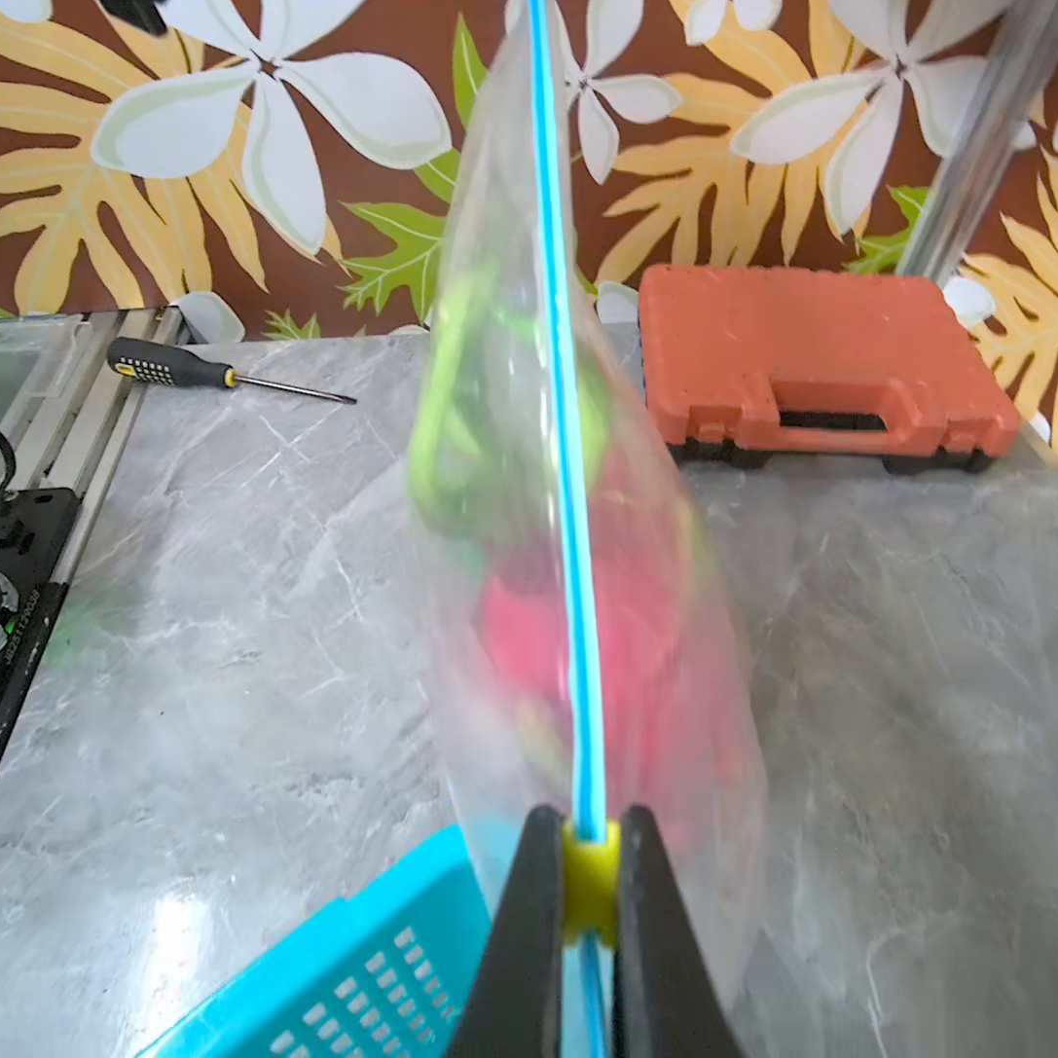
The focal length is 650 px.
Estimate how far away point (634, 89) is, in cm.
52.9
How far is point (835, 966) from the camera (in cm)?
30.1
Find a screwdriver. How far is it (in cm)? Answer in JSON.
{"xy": [197, 375], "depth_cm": 51.7}
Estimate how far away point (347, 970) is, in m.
0.209
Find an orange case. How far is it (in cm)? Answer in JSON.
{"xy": [816, 367], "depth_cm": 49.7}
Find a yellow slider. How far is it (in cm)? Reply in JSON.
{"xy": [591, 887], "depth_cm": 8.4}
